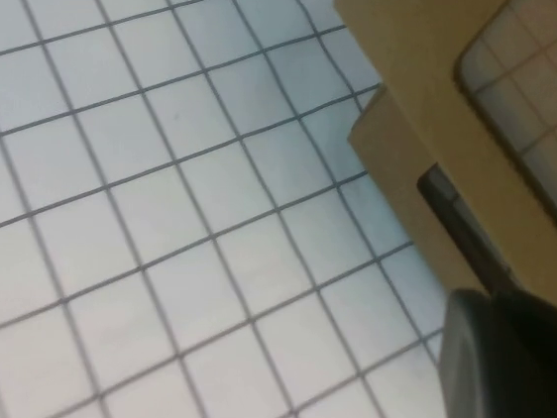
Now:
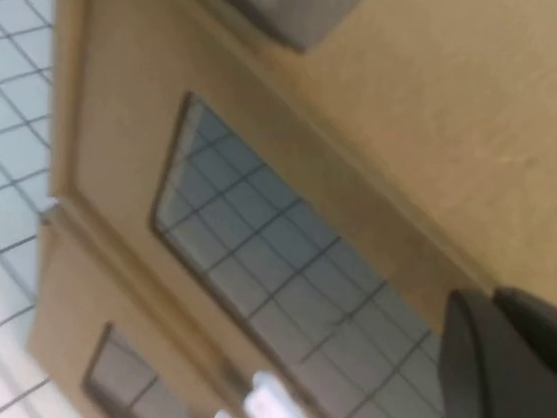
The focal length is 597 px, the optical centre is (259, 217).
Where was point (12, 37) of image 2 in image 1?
out of view
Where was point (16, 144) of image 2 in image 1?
out of view
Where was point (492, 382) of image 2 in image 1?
on the gripper
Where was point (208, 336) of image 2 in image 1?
out of view
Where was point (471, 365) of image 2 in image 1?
on the gripper
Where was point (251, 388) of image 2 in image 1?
out of view
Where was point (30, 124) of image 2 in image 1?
out of view
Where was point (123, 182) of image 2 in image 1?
out of view
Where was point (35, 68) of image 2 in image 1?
out of view
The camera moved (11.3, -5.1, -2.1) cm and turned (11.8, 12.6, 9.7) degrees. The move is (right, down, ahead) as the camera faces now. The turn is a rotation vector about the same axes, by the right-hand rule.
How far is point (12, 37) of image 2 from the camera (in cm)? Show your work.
Same point in image 1: out of view, so can't triangulate
Estimated depth: about 56.4 cm
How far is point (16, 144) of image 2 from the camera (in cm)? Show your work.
Same point in image 1: out of view, so can't triangulate
Estimated depth: about 49.0 cm
